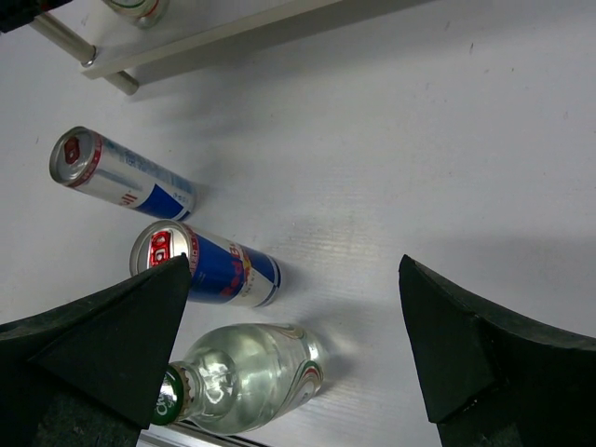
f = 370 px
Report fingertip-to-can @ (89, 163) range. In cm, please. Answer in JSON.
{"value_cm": 22.9}

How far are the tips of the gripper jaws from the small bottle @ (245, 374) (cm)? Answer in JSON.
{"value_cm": 9.1}

